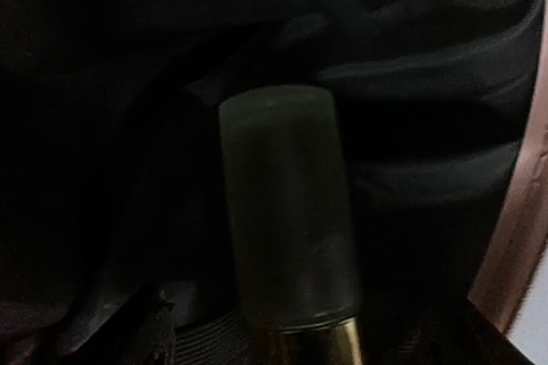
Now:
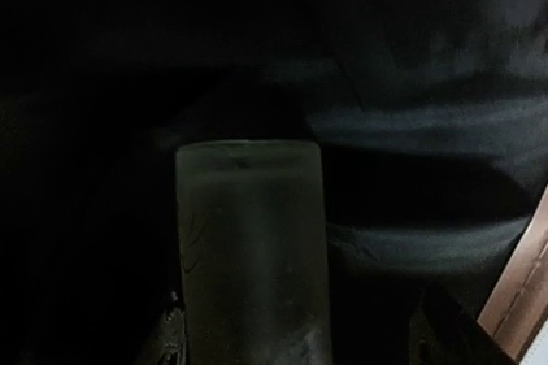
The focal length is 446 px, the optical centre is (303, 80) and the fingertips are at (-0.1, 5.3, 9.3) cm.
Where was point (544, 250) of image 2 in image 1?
[539, 170]
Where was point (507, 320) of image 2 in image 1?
[515, 240]
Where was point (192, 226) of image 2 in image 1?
[234, 165]
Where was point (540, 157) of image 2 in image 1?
[517, 86]
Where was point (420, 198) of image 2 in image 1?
[423, 134]
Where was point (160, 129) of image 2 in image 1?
[203, 83]
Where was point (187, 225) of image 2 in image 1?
[230, 164]
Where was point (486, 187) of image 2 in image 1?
[476, 118]
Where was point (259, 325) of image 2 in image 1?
[289, 241]
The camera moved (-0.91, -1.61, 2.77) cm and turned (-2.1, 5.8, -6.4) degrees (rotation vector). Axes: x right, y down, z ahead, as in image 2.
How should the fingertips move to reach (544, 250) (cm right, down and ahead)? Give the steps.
Same point in image 1: (539, 170)
Lens distortion: too large to triangulate
Depth ~ 10.5 cm
Right of the camera ~ 6.7 cm
Down from the camera ~ 4.7 cm
From the fingertips = (right, down, depth) - fingertips = (6.7, 4.7, 10.5) - (-0.1, 5.3, 9.3) = (6.8, -0.6, 1.2) cm
Between the fingers? no
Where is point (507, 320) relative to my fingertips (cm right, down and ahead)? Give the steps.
Same point in image 1: (515, 240)
Lens distortion: too large to triangulate
Depth ~ 10.9 cm
Right of the camera ~ 6.0 cm
Down from the camera ~ 7.1 cm
From the fingertips = (right, down, depth) - fingertips = (6.0, 7.1, 10.9) - (-0.1, 5.3, 9.3) = (6.1, 1.8, 1.6) cm
Between the fingers? no
